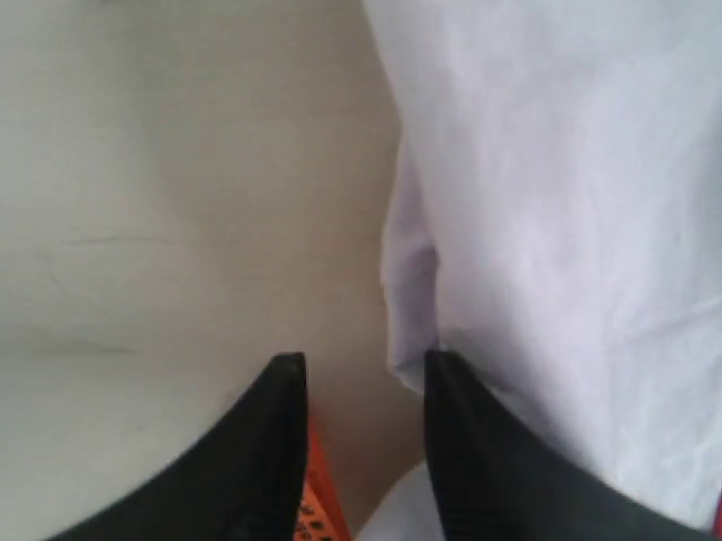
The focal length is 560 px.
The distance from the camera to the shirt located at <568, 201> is 13.4 centimetres.
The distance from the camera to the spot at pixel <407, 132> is 12.9 centimetres.
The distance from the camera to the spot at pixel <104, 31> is 12.1 centimetres.
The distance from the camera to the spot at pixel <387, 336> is 15.0 centimetres.
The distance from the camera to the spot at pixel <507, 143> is 12.8 centimetres.
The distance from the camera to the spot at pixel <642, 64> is 12.8 centimetres.
